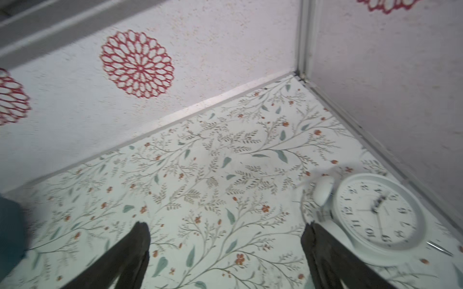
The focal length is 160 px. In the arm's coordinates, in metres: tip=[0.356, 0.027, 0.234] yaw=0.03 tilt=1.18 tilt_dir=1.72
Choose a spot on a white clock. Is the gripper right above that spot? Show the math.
White clock: at (378, 212)
Where the gripper would land: (268, 264)
Gap right in the picture ~ 0.162 m
Gap up in the picture ~ 0.046 m
Picture right, in the arm's axes = (cos(yaw), sin(yaw)) = (cos(0.03), sin(0.03)) = (1.000, 0.030)
Picture up, in the arm's axes = (-sin(yaw), cos(yaw)) = (-0.030, 1.000)
Move = gap right * picture right + gap up * picture up = 0.162 * (1.000, 0.030) + 0.046 * (-0.030, 1.000) = (0.161, 0.051) m
New position = tip + move = (0.356, 0.027) + (0.161, 0.051) = (0.517, 0.078) m
Distance to move = sqrt(0.161**2 + 0.051**2) = 0.169 m
Lined up (within 0.02 m)? 0.169 >= 0.02, so no
